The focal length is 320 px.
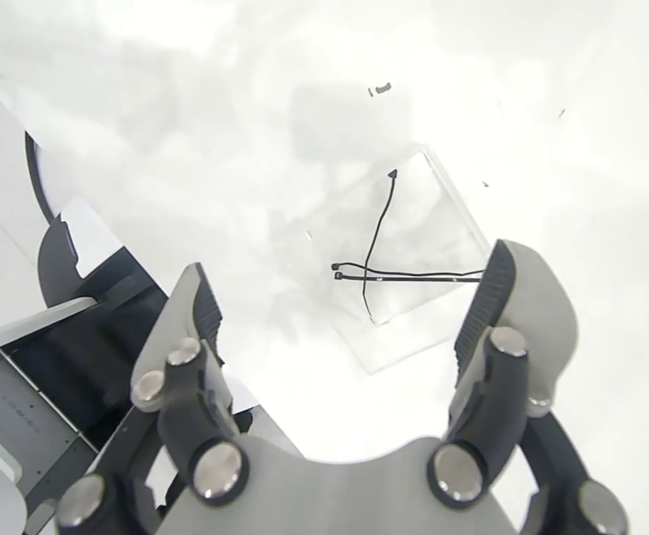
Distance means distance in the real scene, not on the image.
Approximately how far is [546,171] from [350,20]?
12.8cm

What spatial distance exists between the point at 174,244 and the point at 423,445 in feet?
0.708

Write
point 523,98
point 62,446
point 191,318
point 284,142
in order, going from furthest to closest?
1. point 62,446
2. point 284,142
3. point 523,98
4. point 191,318

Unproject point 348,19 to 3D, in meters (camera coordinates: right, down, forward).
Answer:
(0.012, -0.127, 0.152)

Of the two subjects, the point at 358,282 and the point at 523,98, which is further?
the point at 358,282

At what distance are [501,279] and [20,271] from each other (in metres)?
1.624

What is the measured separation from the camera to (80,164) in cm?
22.2

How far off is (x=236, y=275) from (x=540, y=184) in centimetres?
19.7

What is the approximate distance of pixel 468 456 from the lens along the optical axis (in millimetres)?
60

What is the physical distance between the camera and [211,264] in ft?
0.758

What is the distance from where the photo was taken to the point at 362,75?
0.161 m

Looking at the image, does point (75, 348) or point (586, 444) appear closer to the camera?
point (586, 444)

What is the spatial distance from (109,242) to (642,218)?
2.453 feet

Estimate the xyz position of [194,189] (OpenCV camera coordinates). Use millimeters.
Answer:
(-85, -52, 211)

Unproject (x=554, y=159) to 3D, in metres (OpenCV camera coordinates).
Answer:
(0.120, -0.057, 0.154)

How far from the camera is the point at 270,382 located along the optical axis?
266 mm

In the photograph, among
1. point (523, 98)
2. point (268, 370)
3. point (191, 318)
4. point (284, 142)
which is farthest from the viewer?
point (268, 370)

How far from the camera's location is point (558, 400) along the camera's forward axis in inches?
8.17

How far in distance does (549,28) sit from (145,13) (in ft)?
0.692

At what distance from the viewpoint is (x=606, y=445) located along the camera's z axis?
0.692 feet

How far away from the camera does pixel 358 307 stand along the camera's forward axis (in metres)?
0.217

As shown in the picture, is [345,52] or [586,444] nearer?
[345,52]

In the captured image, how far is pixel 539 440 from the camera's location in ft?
0.243
